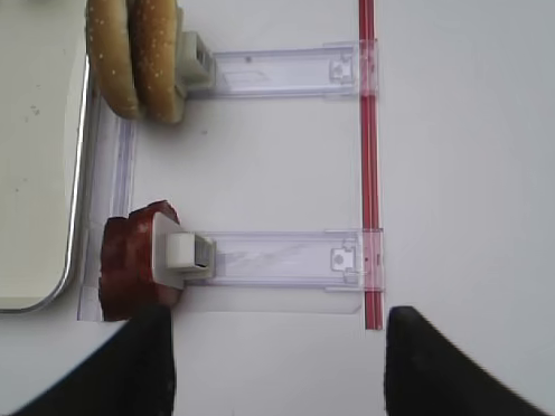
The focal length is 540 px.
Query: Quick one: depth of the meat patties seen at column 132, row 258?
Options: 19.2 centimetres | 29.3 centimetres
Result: 29.3 centimetres
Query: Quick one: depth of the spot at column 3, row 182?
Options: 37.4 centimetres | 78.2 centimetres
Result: 37.4 centimetres
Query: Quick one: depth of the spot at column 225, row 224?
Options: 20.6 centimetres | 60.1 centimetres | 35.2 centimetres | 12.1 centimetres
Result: 35.2 centimetres
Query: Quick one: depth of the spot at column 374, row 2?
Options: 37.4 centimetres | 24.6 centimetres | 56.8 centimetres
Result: 37.4 centimetres
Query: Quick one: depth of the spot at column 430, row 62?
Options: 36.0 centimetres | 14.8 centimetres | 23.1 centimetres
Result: 36.0 centimetres
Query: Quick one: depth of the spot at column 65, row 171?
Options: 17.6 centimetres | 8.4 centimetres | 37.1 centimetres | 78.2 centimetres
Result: 37.1 centimetres
